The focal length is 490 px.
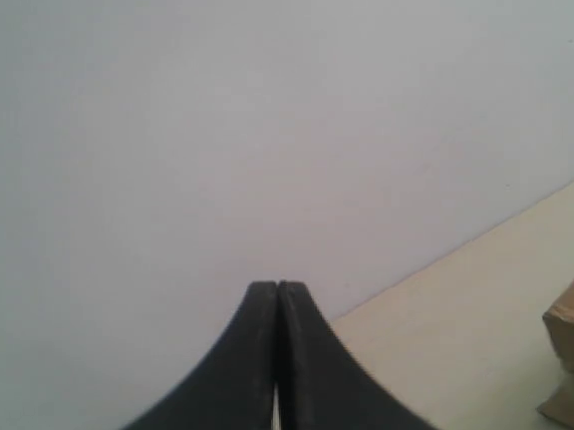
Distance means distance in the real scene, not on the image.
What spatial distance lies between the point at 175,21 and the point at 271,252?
0.33m

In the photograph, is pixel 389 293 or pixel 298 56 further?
pixel 389 293

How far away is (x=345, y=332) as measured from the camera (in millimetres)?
704

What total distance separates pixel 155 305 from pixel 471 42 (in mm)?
550

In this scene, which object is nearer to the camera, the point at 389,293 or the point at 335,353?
the point at 335,353

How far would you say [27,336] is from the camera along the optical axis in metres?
0.71

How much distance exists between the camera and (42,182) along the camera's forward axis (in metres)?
0.64

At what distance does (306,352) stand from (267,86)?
0.57 metres

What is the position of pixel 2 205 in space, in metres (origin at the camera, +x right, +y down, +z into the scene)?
(-0.371, -0.012, 0.644)

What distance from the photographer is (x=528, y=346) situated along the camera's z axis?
18.54 inches

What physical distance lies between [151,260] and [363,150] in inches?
12.89

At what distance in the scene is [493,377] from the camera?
46.3 centimetres

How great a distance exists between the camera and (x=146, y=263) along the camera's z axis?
68.7 cm

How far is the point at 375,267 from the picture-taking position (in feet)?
2.32

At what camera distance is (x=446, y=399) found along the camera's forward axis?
47.4 centimetres

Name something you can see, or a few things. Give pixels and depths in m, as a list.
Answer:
- pale wall (160,117): 0.627 m
- box (572,363): 0.327 m

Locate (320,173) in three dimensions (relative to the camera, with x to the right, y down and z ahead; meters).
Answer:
(0.045, -0.056, 0.664)

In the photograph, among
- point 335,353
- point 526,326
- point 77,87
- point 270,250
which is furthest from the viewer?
point 270,250
